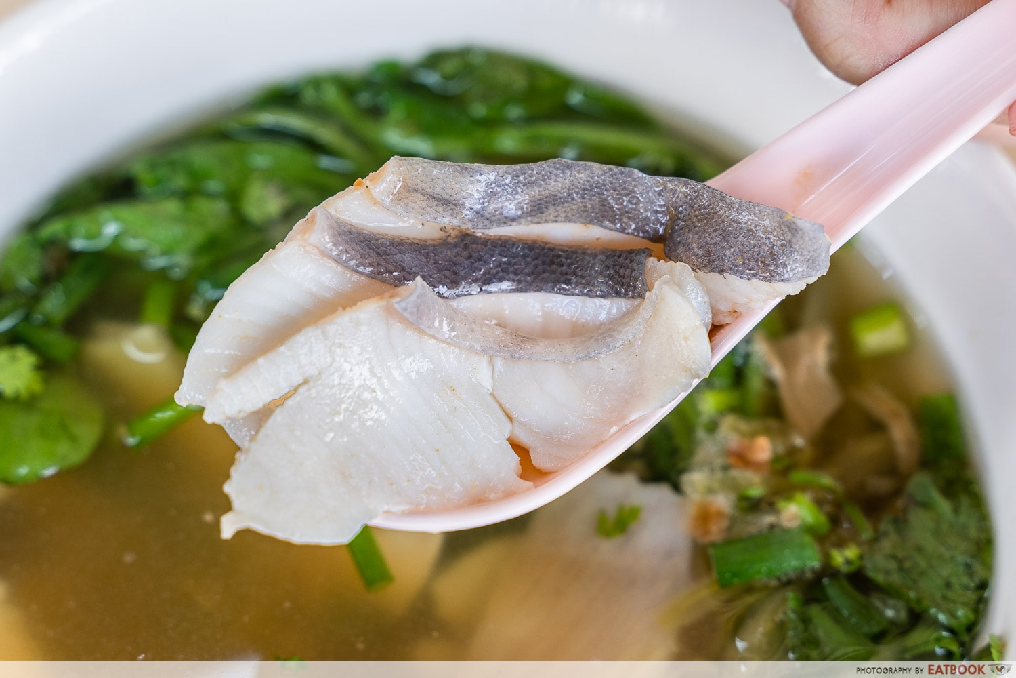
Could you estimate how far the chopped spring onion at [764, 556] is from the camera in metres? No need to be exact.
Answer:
0.14 meters from the camera.
